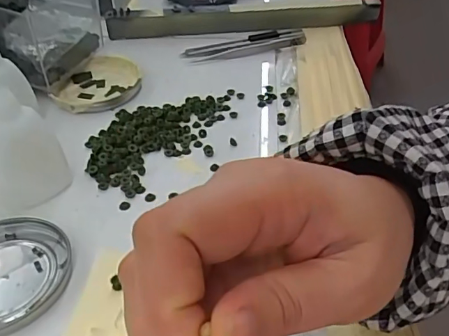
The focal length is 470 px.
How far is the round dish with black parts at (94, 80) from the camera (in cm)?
42.6
